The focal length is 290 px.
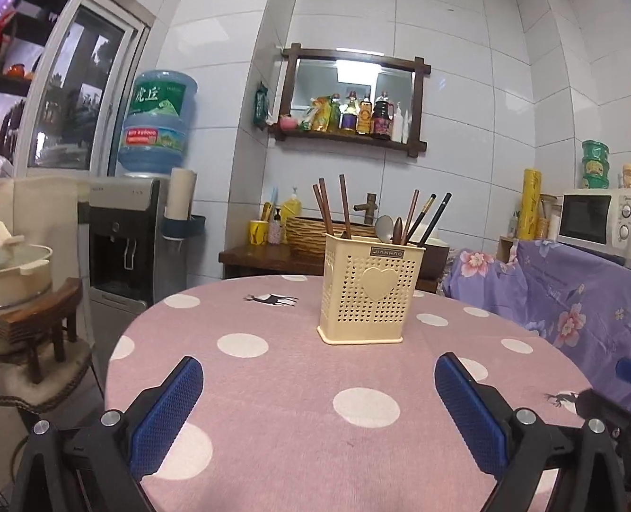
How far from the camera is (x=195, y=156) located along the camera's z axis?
1046 millimetres

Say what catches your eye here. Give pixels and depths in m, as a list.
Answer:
- table [271, 454]: 0.192 m

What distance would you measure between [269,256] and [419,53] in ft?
4.455

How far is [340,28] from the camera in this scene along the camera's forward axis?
49.62 inches

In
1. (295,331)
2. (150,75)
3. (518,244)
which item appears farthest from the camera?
(518,244)

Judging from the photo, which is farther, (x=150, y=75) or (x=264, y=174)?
(x=264, y=174)

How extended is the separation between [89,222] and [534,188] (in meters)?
1.905

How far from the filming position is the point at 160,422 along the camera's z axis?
0.070 metres

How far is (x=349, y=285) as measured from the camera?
0.398 metres

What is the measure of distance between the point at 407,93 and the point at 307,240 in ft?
3.245

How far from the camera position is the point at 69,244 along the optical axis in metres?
0.762

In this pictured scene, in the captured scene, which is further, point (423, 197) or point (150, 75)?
point (423, 197)

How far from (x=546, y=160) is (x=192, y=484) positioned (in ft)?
5.876

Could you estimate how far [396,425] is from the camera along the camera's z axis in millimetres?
242

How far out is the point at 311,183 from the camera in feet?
4.646

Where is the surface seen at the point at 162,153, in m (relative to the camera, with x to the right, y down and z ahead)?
(-0.532, -0.366, 0.867)

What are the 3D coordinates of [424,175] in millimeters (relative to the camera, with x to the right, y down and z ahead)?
(545, -409, 1353)

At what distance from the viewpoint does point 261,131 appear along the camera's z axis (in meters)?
1.196
